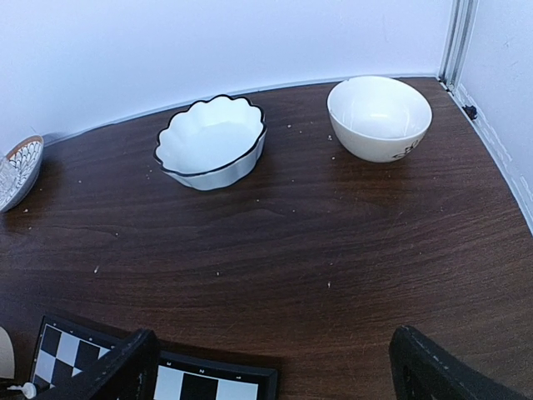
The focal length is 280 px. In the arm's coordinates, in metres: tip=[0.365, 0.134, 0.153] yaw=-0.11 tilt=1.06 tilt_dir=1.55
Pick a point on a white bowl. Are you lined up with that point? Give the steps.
White bowl: pixel (380, 117)
Where the gripper would land if lowered straight down: (303, 366)
Offset right in the image ≈ 0.119 m
Offset up in the image ≈ 0.262 m
Image right, in the arm's axes = (cos(yaw), sin(yaw)) = (cos(-0.11), sin(-0.11)) = (0.994, -0.110)
Image up, in the arm's axes = (-sin(yaw), cos(yaw)) = (0.110, 0.994)
Move = offset right × image right + offset up × image up = 0.119 × (0.994, -0.110) + 0.262 × (0.110, 0.994) = (0.147, 0.247) m
New position = tip + move = (0.365, 0.134) + (0.147, 0.247) = (0.512, 0.381) m
Length of the move = √(0.147² + 0.247²) = 0.287 m
Lined up (within 0.02 m)? 0.287 ≥ 0.02, so no
